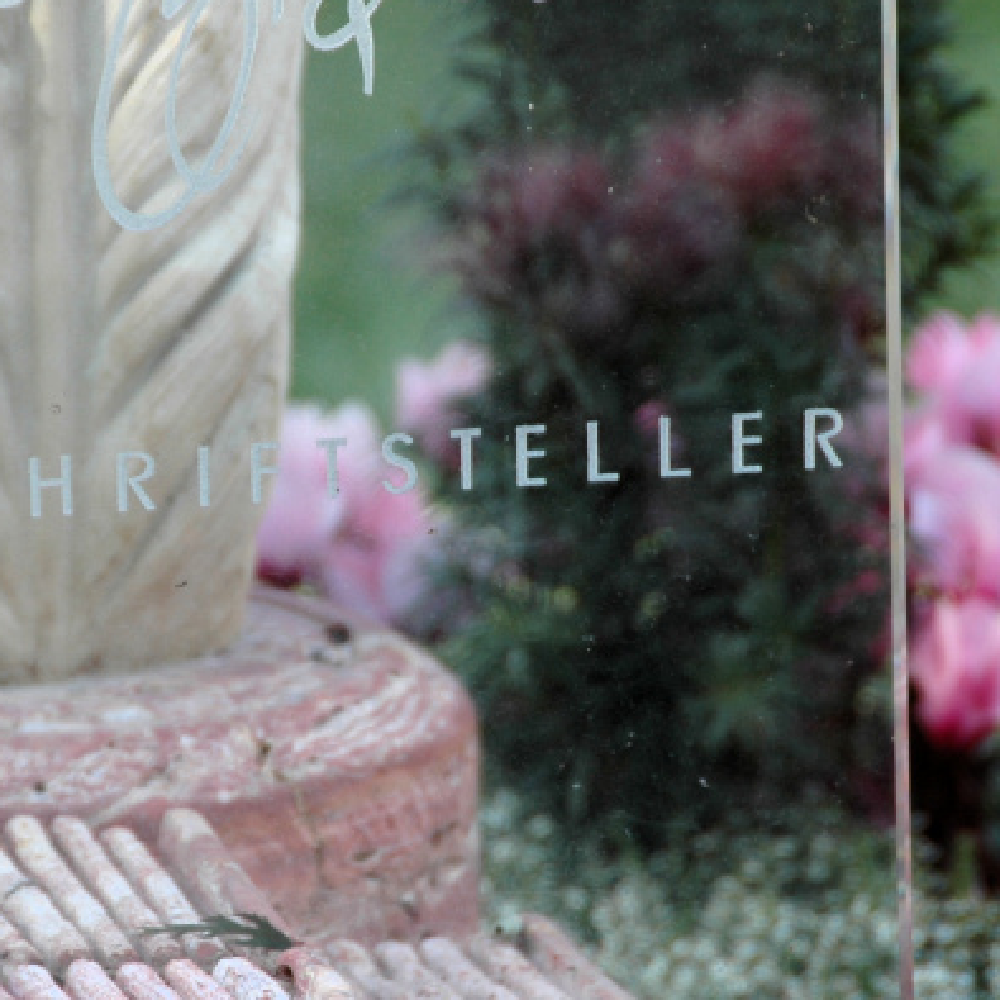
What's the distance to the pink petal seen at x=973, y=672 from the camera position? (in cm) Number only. 128.5
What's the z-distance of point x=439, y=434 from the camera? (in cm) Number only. 107.8
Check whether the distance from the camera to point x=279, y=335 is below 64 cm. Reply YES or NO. NO.
